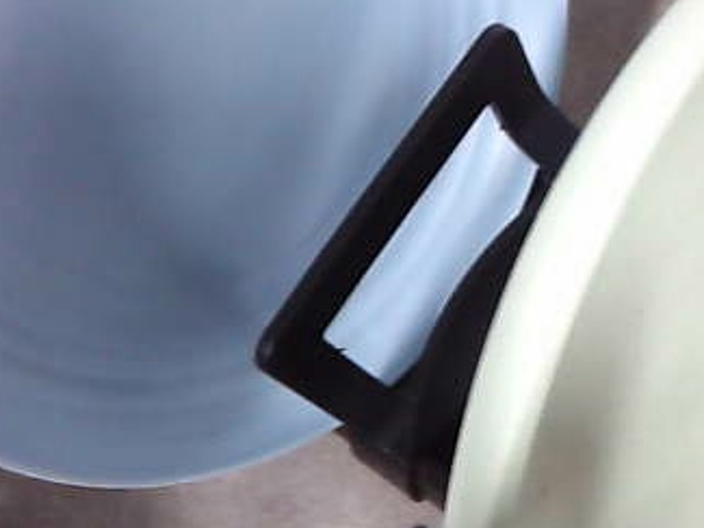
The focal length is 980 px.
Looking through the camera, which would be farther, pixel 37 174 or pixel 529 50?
pixel 529 50

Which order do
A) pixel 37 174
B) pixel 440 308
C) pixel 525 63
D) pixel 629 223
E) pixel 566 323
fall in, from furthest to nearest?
1. pixel 440 308
2. pixel 525 63
3. pixel 37 174
4. pixel 629 223
5. pixel 566 323

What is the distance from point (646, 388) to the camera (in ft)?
0.447

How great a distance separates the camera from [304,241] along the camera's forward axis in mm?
269

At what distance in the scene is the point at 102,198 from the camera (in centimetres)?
24.1

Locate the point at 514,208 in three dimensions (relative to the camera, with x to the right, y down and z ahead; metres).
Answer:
(0.048, -0.017, 0.288)

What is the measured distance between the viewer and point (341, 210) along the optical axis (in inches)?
10.51

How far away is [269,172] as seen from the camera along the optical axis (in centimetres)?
26.5

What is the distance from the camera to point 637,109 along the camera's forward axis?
3.80 inches

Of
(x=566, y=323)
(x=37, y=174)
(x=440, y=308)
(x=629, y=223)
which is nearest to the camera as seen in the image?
(x=566, y=323)

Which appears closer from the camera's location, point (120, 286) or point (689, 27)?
point (689, 27)

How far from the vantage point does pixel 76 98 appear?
0.230m

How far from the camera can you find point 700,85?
0.402ft

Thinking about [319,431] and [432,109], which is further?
[319,431]

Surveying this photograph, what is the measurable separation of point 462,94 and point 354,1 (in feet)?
0.127

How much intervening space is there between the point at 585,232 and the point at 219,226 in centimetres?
17.7

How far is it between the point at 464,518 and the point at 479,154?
0.200 m

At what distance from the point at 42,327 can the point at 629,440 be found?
14.7 cm

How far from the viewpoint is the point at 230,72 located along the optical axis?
0.251m

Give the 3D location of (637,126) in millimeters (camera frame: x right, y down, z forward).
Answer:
(28, -14, 96)

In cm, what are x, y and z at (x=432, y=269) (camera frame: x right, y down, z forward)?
(2.4, 0.2, 28.9)

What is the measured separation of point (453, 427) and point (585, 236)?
187 millimetres

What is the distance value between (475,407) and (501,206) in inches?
7.72
